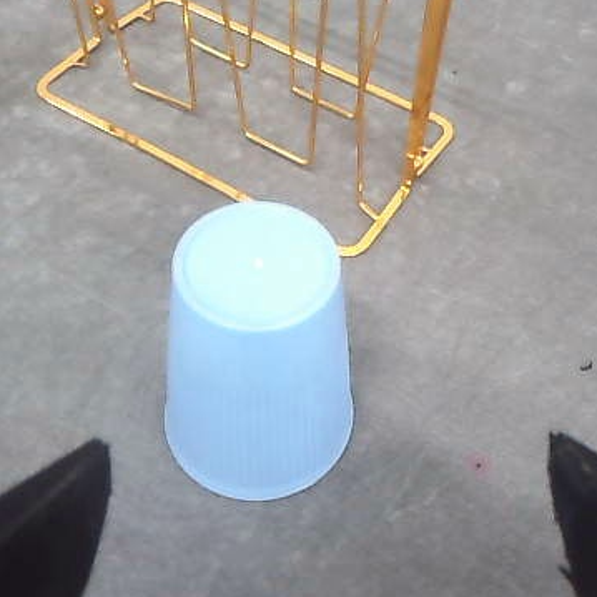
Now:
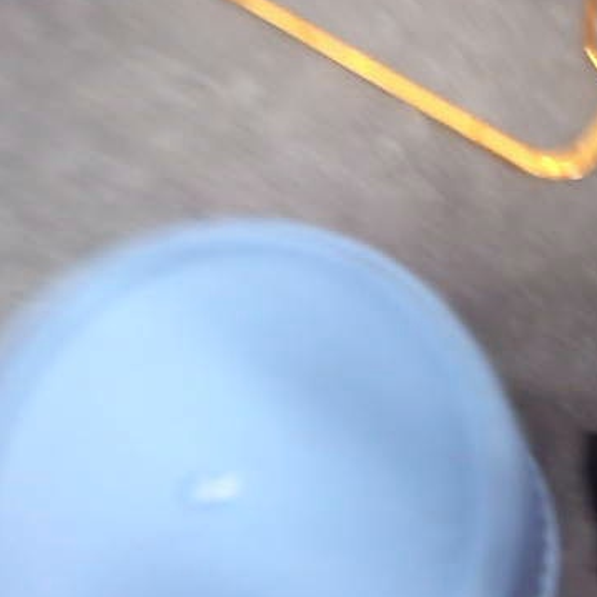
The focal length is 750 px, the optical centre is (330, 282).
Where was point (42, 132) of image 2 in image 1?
[63, 225]
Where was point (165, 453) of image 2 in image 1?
[245, 254]
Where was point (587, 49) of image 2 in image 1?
[360, 202]
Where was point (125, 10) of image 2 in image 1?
[110, 167]
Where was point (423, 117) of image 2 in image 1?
hidden
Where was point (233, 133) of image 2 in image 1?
[179, 230]
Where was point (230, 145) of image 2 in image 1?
[177, 236]
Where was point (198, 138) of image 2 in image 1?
[159, 232]
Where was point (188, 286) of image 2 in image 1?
[246, 217]
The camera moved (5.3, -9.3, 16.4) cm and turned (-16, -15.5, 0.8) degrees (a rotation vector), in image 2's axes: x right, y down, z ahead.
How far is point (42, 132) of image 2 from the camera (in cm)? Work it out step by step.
Same point in image 1: (63, 225)
Lens distortion: small
Corrected for the turn = (63, 225) rotated by (16, 15.5, -0.8) degrees = (266, 15)
Shift in x = 266 - 42 = 224 px
Pixels from centre = 266 - 330 = -64 px
Depth = (focal length * move right - pixels from centre * move ahead) / shift = (750 * 5.3 - (-64) * 16.4) / 224 = (3975 - (-1049.6)) / 224 = 5024.6 / 224 = 22.4 cm
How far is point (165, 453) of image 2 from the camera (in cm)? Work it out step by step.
Same point in image 1: (245, 254)
Lens distortion: small
Corrected for the turn = (245, 254) rotated by (16, 15.5, -0.8) degrees = (450, 34)
Shift in y = 34 - 453 = -419 px
Pixels from centre = 34 - 282 = -248 px
Depth = (focal length * move down - pixels from centre * move ahead) / shift = (750 * (-9.3) - (-248) * 16.4) / (-419) = (-6975 - (-4067.2)) / (-419) = -2907.8 / (-419) = 6.9 cm
